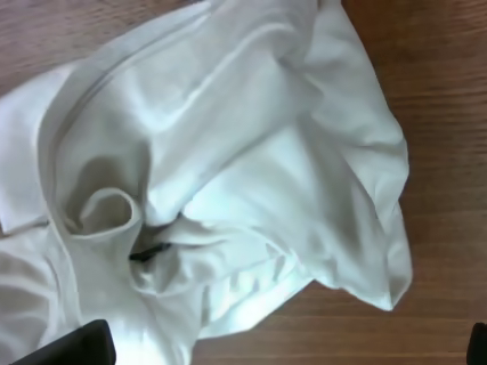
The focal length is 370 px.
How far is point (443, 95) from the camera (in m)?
0.161
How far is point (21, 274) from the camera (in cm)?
22.8
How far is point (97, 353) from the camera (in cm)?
8.7
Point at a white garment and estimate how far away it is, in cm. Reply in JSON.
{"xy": [207, 142], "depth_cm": 16.4}
